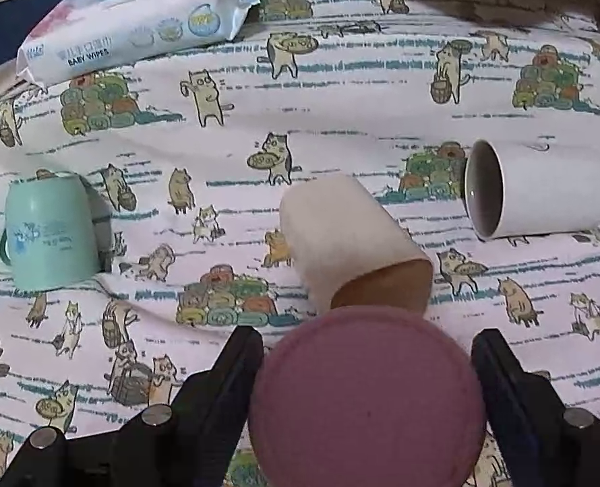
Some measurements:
Estimate the distance from the camera to point [524, 163]. Measure in centimeters.
26.9 centimetres
What is the distance between the camera and the purple cup seen at [369, 417]? Measure in centimeters.
8.7 centimetres
What depth does the camera see the cat-print table seen at [338, 114] at? Measure in centimeters.
32.4 centimetres
How much is the distance from the purple cup seen at [369, 417] to point [551, 302]? Measure in centimeters.
24.4 centimetres
How far is point [337, 334] from me, looking through this camera? Measure in centimeters.
10.1 centimetres
